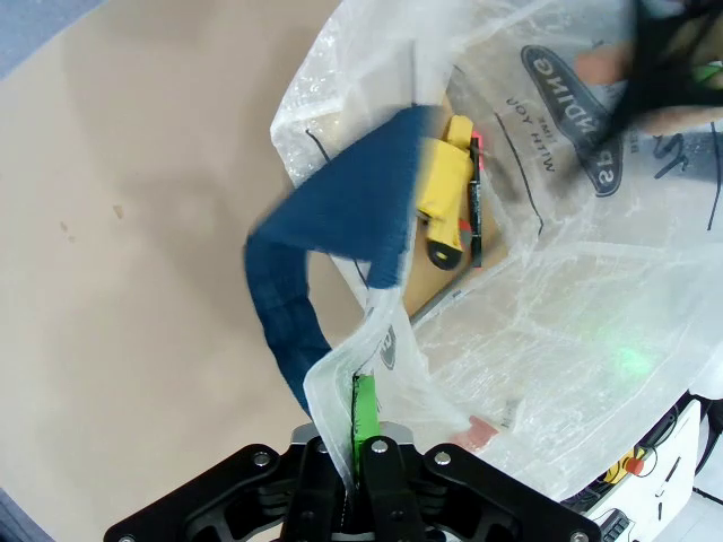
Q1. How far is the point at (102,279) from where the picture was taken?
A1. around 321 mm

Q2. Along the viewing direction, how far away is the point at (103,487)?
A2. around 355 mm

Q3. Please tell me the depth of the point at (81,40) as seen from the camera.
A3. around 268 mm

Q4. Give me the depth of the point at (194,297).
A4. around 348 mm

